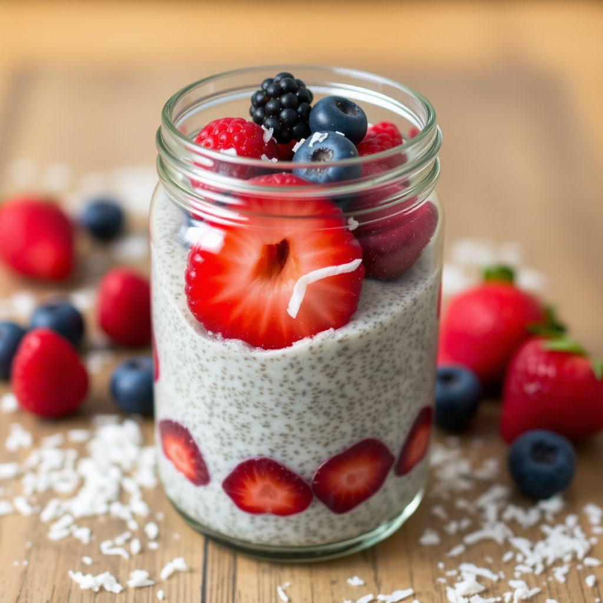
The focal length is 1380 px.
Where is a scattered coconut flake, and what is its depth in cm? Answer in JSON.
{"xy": [312, 279], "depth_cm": 33.6}
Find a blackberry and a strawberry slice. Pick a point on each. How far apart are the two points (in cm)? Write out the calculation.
Blackberry: at (282, 107), depth ~ 36.0 cm
Strawberry slice: at (275, 269), depth ~ 34.3 cm
Difference in the image plane ~ 4.3 cm
Depth difference = 36.0 - 34.3 = 1.7 cm
Total distance = sqrt(difference in the image plane**2 + depth difference**2) = sqrt(4.3**2 + 1.7**2) = 4.6 cm
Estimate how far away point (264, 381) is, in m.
0.349
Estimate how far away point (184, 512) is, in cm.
39.4
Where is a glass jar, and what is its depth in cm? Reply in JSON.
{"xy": [295, 327], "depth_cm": 34.1}
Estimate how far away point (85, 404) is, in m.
0.455
